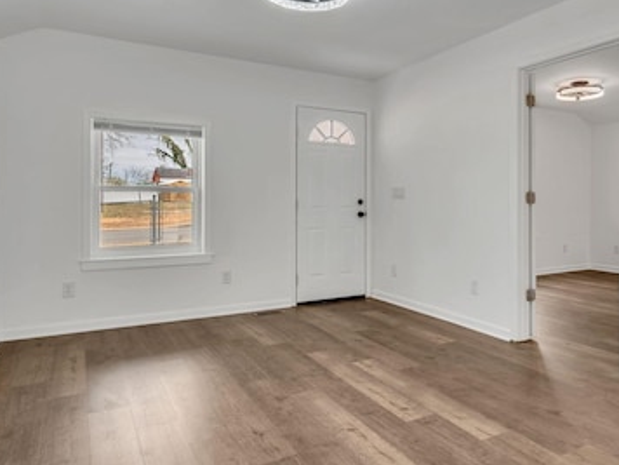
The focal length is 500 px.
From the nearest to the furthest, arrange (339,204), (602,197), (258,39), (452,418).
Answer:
(452,418)
(258,39)
(339,204)
(602,197)

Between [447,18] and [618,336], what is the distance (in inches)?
111

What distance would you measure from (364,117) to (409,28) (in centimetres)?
177

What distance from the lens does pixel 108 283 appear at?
4667 millimetres

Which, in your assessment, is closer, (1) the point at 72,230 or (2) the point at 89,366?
(2) the point at 89,366

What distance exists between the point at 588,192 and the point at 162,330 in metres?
6.37

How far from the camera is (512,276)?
3.68 meters

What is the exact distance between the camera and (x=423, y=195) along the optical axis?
473 centimetres

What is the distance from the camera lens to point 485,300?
3.96 m

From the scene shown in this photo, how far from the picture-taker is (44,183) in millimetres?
4441

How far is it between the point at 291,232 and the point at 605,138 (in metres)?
5.20

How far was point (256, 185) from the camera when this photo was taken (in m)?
5.12

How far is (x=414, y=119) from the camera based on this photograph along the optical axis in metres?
4.82

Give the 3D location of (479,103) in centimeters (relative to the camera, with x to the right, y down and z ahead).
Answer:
(142, -108, 394)

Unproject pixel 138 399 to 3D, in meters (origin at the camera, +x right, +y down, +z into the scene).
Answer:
(-0.90, 0.91, 3.02)

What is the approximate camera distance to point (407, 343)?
3.77m

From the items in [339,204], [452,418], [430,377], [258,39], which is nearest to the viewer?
[452,418]

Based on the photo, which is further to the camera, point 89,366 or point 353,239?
point 353,239

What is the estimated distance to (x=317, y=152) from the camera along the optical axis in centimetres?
538

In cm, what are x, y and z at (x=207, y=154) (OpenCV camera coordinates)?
(-92, -75, 490)

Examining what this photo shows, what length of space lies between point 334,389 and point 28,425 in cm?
150

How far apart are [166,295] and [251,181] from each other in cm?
129

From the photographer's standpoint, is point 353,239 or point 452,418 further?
point 353,239
